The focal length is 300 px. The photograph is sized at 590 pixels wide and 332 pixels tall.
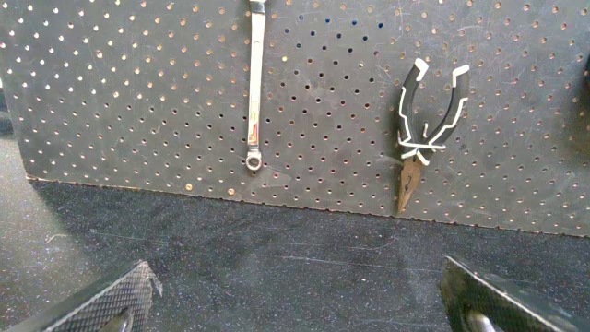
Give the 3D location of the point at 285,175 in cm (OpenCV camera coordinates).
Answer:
(-0.4, 1.0, 35.2)

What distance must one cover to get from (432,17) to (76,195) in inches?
17.05

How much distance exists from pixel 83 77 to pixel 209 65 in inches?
5.62

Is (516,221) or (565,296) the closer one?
(565,296)

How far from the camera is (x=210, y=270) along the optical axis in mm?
276

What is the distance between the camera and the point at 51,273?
260 mm

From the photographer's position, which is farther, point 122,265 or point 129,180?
point 129,180

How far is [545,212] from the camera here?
34.7 cm

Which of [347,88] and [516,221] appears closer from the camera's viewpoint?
[347,88]

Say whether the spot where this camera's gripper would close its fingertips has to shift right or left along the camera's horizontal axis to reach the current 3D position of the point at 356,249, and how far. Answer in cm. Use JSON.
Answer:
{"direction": "right", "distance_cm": 7.1}

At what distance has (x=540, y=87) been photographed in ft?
0.971

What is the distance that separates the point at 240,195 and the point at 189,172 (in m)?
0.067

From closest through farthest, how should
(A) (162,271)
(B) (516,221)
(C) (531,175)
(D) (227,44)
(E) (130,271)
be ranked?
(E) (130,271) → (A) (162,271) → (D) (227,44) → (C) (531,175) → (B) (516,221)

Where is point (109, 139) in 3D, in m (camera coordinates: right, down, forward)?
(-0.211, -0.032, 0.349)

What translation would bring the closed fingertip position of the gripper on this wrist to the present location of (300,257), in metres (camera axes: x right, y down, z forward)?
(0.011, 0.055, 0.202)

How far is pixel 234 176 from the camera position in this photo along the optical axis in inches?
14.05

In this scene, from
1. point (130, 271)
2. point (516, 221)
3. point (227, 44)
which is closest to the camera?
point (130, 271)

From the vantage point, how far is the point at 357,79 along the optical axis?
12.01 inches

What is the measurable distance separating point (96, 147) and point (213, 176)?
0.144 metres

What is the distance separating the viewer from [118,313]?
8.3cm

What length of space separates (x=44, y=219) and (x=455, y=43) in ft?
1.499

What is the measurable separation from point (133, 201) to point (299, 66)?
245 millimetres

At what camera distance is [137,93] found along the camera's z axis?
32.6 cm

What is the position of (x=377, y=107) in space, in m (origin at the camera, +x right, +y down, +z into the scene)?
(0.094, -0.063, 0.314)

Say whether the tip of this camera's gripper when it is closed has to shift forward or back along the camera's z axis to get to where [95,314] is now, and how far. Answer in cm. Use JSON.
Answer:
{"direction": "back", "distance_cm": 2.2}

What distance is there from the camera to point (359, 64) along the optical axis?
0.981 ft

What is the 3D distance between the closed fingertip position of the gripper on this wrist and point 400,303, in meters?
0.208
